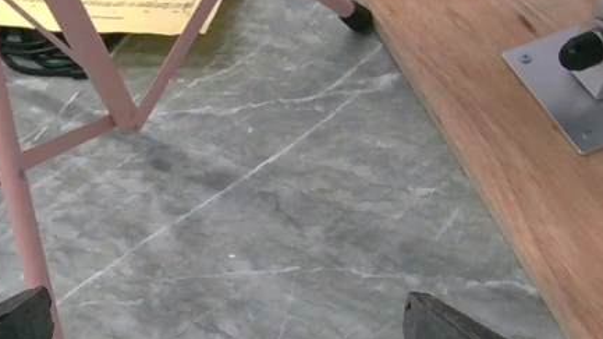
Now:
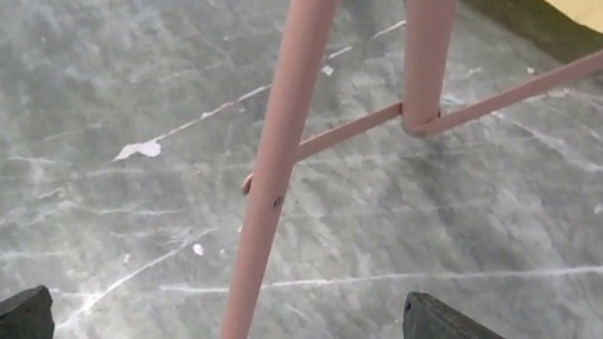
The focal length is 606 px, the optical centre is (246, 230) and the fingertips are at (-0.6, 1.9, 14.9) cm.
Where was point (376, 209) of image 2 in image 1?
[114, 208]
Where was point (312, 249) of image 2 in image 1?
[82, 257]
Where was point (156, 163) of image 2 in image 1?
out of view
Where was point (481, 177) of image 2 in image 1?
[172, 151]
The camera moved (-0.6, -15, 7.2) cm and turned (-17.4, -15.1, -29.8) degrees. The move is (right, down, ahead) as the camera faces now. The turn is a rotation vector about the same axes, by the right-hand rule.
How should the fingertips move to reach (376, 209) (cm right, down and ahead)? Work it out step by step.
Same point in image 1: (114, 208)
Lens distortion: small
Without the rotation = (114, 208) rotated by (17.4, 15.1, 29.8) degrees = (345, 0)
Disparity in y = 0 - 209 = -209 px
Pixels from centre = 0 - 230 = -230 px
Depth = (focal length * move down - pixels from centre * move ahead) / disparity = (606 * (-15) - (-230) * 7.2) / (-209) = (-9090 - (-1656)) / (-209) = -7434 / (-209) = 35.6 cm
Right of the camera = (x - centre x) * depth / focal length = (376 - 246) * 35.6 / 606 = 7.6 cm
Down from the camera = (y - centre y) * depth / focal length = (209 - 230) * 35.6 / 606 = -1.2 cm
Offset = (right, down, depth) - fingertips = (7.6, -1.2, 35.6) - (-0.6, 1.9, 14.9) = (8.2, -3.1, 20.7) cm
Between the fingers? no
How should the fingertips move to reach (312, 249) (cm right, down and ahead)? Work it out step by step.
Same point in image 1: (82, 257)
Lens distortion: small
Without the rotation = (82, 257) rotated by (17.4, 15.1, 29.8) degrees = (292, 32)
Disparity in y = 32 - 249 = -217 px
Pixels from centre = 32 - 230 = -198 px
Depth = (focal length * move down - pixels from centre * move ahead) / disparity = (606 * (-15) - (-198) * 7.2) / (-217) = (-9090 - (-1425.6)) / (-217) = -7664.4 / (-217) = 35.3 cm
Right of the camera = (x - centre x) * depth / focal length = (312 - 246) * 35.3 / 606 = 3.8 cm
Down from the camera = (y - centre y) * depth / focal length = (249 - 230) * 35.3 / 606 = 1.1 cm
Offset = (right, down, depth) - fingertips = (3.8, 1.1, 35.3) - (-0.6, 1.9, 14.9) = (4.4, -0.8, 20.4) cm
Between the fingers? no
